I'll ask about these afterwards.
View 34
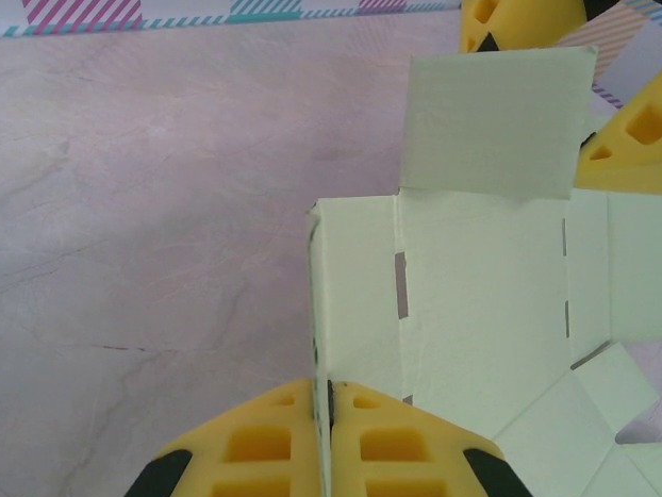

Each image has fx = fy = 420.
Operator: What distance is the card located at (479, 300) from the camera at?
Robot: 6.2 in.
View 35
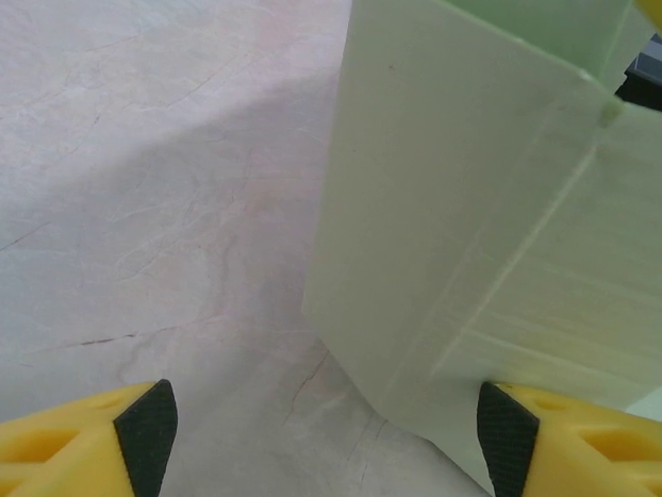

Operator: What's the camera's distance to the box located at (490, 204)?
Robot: 2.8 in.
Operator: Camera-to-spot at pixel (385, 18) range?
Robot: 2.8 in.
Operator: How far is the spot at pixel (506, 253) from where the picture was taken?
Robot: 2.9 in.
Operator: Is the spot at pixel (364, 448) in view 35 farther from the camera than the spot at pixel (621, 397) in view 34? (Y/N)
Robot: N.
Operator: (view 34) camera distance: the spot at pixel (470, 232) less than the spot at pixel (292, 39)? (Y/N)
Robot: Y.
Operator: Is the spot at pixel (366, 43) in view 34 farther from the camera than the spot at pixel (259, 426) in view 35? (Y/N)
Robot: Y.
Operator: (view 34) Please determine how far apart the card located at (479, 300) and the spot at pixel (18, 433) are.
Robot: 7.1 in.
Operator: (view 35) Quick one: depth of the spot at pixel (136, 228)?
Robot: 7.1 in.
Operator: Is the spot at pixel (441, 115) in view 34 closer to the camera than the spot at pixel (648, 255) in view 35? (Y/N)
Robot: N.
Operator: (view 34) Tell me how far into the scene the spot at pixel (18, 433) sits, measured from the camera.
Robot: 6.1 in.
